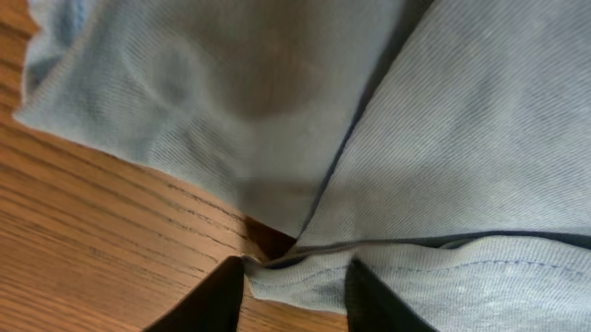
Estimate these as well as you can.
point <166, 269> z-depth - 11.1 cm
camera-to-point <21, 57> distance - 7.6 cm
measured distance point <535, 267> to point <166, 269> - 11.9 cm
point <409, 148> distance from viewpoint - 6.9 cm
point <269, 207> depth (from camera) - 8.8 cm
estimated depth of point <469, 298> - 9.3 cm
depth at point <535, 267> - 8.3 cm
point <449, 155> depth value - 6.9 cm
